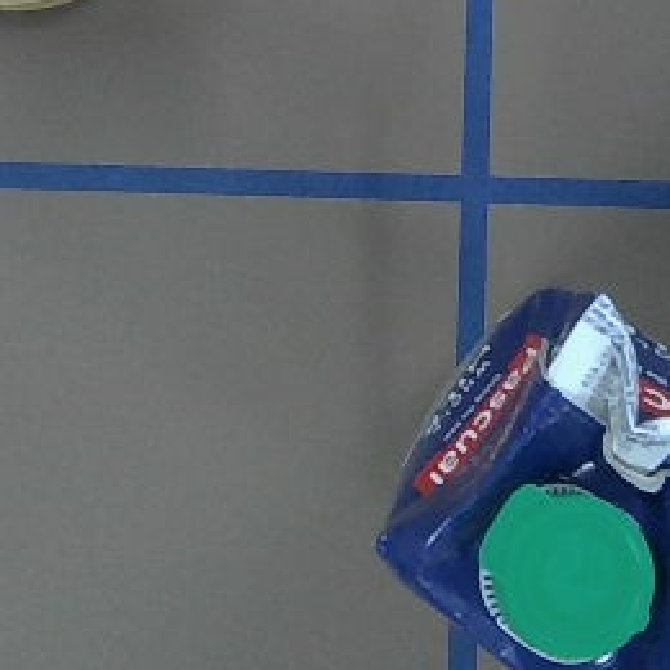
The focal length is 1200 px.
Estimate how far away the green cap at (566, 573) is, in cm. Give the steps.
Real size ≈ 3.2 cm
Edge pixels: (566, 488), (566, 660)
Size in the image = 660 - 488 = 172 px
Distance = focal length * real size / size in the image = 1200 * 3.2 / 172 = 22.3 cm
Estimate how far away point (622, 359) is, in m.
0.228
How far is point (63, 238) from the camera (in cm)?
43.0
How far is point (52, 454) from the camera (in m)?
0.419
